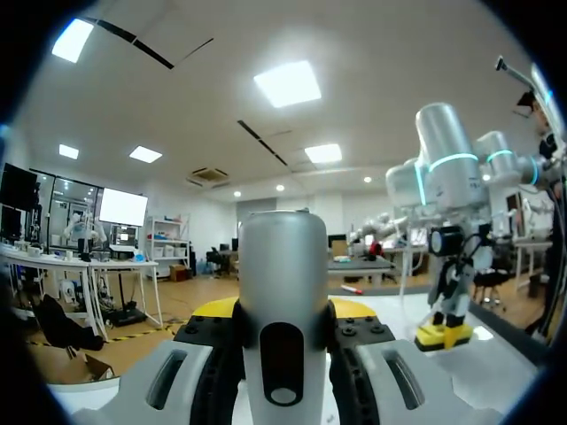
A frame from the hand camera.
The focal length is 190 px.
Looking at the probe seen at column 283, row 293 and pixel column 185, row 125, what sits nearer the lens is the probe seen at column 283, row 293.
Of pixel column 392, row 326 and pixel column 215, row 268, the one farther from the camera is pixel column 215, row 268.
The depth at pixel column 390, row 85 is 5.0 ft.
Measured from the camera, pixel column 291, row 112 is 7.2 ft away.
Pixel column 379, row 178 lies at roughly 13.9 ft from the camera.
The depth at pixel column 200, row 108 is 6.3 ft.
